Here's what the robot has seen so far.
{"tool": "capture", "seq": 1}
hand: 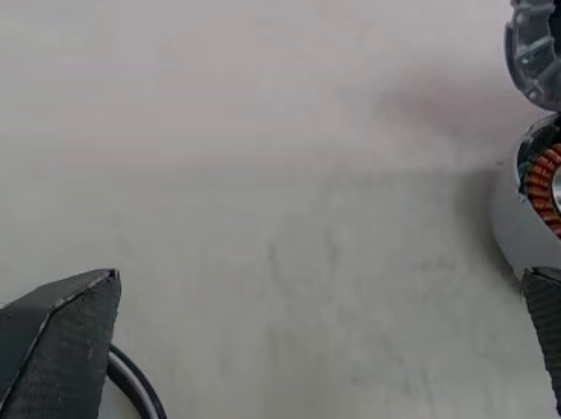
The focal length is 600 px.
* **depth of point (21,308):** 7.4 cm
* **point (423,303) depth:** 21.2 cm
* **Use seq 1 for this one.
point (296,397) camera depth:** 18.2 cm
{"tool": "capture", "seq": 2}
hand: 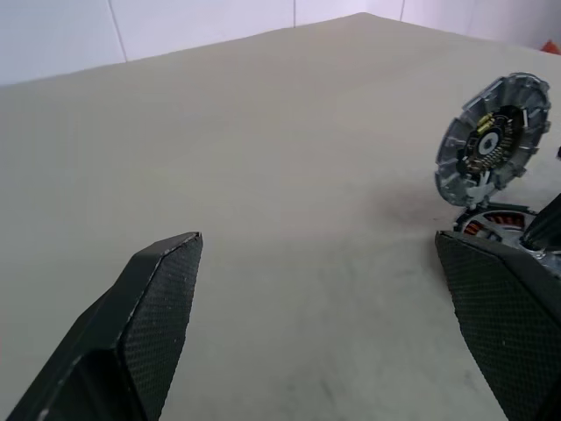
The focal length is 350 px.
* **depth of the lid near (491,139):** 23.0 cm
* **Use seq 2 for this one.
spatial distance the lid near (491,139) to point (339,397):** 19.0 cm
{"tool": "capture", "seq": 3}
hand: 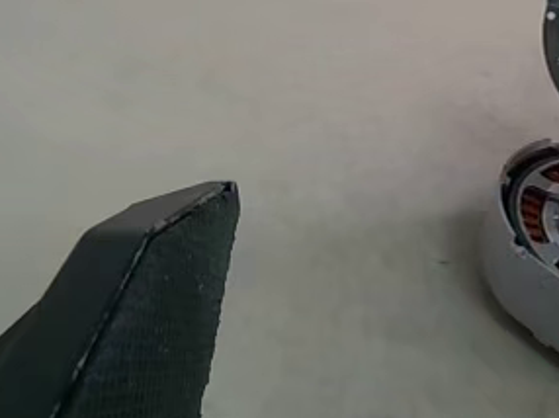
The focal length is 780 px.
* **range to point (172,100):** 33.2 cm
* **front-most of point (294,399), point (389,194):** point (294,399)
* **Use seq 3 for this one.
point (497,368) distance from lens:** 23.5 cm
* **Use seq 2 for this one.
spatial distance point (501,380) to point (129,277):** 8.1 cm
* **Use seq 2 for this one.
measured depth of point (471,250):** 8.5 cm
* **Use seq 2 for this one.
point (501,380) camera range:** 7.3 cm
